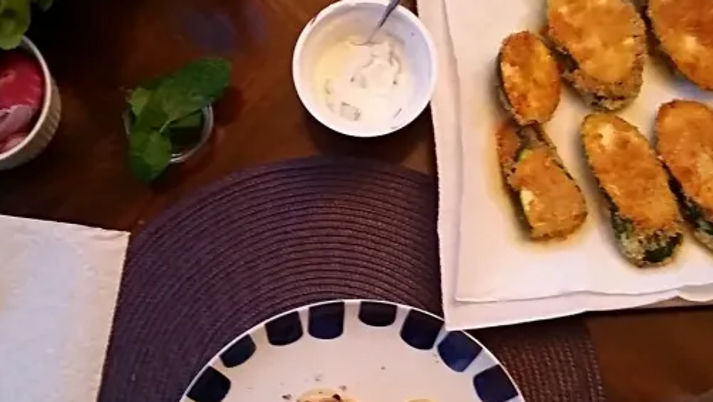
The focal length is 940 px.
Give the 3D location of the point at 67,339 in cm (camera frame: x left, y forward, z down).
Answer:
(26, 86, 13)

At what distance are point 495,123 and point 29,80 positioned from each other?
43cm

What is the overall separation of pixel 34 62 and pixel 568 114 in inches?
19.8

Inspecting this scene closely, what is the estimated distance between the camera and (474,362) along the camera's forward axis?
2.80 feet

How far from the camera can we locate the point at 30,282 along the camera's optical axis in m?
0.87

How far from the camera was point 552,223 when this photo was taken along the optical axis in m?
0.86

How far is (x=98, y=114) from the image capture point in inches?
35.3

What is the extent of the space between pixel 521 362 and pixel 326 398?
0.18 meters

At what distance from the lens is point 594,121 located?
0.89 metres

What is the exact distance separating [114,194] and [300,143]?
18 cm

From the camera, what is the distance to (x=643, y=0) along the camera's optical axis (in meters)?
0.91

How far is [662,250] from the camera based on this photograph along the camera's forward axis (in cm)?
86

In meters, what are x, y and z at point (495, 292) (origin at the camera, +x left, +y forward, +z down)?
(-0.13, 0.86, 0.08)

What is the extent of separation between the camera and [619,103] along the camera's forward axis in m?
0.90

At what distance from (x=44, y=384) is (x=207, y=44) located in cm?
35

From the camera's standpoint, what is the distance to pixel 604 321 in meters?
0.88

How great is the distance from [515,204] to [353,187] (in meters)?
0.15

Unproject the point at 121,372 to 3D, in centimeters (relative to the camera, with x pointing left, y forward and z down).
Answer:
(21, 87, 16)
